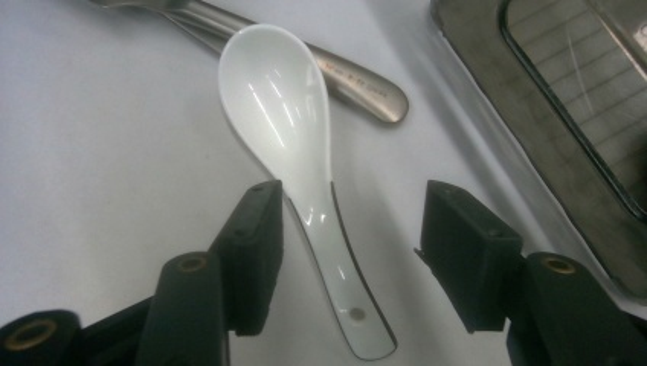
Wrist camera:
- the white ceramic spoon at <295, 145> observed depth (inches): 5.2
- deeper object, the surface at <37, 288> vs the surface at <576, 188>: surface at <37, 288>
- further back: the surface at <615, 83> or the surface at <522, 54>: surface at <615, 83>
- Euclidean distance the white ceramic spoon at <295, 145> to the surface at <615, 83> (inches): 5.4
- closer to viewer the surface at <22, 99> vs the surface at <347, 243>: surface at <347, 243>
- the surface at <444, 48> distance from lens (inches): 5.8
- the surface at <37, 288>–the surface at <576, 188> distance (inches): 8.6
